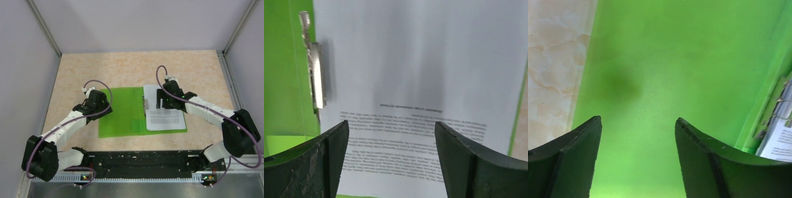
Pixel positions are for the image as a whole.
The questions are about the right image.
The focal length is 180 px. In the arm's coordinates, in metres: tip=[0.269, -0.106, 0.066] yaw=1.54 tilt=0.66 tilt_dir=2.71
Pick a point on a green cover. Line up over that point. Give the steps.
Green cover: at (673, 62)
Spot straight below the gripper: (622, 103)
Gap right in the picture ~ 0.059 m
Gap up in the picture ~ 0.045 m
Picture right, in the arm's axes = (cos(yaw), sin(yaw)) = (cos(1.54), sin(1.54)) = (0.031, 1.000)
Picture up, in the arm's axes = (-sin(yaw), cos(yaw)) = (-1.000, 0.031)
Move = gap right * picture right + gap up * picture up = 0.059 * (0.031, 1.000) + 0.045 * (-1.000, 0.031) = (-0.043, 0.060) m
Goal = tip + move = (0.269, -0.106) + (-0.043, 0.060) = (0.226, -0.046) m
Distance to move = sqrt((-0.043)**2 + 0.060**2) = 0.074 m
Lined up to begin with (within 0.02 m)? 0.074 >= 0.02, so no
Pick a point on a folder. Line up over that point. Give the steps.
Folder: at (657, 90)
Spot straight below the gripper: (622, 103)
Gap right in the picture ~ 0.041 m
Gap up in the picture ~ 0.012 m
Picture right, in the arm's axes = (cos(yaw), sin(yaw)) = (cos(1.54), sin(1.54)) = (0.031, 1.000)
Picture up, in the arm's axes = (-sin(yaw), cos(yaw)) = (-1.000, 0.031)
Move = gap right * picture right + gap up * picture up = 0.041 * (0.031, 1.000) + 0.012 * (-1.000, 0.031) = (-0.011, 0.041) m
Goal = tip + move = (0.269, -0.106) + (-0.011, 0.041) = (0.258, -0.065) m
Distance to move = sqrt((-0.011)**2 + 0.041**2) = 0.042 m
Lined up to begin with (within 0.02 m)? 0.042 >= 0.02, so no
